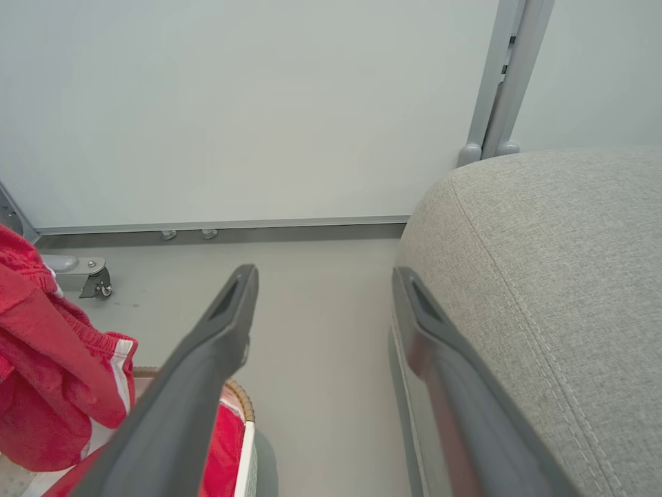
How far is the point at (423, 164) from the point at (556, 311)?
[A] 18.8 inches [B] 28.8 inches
A
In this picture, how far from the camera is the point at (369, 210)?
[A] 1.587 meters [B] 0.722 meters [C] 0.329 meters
B
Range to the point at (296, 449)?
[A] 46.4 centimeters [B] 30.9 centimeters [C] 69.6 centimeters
A
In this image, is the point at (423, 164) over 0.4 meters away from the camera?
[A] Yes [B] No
A
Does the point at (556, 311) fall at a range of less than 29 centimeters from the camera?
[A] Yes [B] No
A
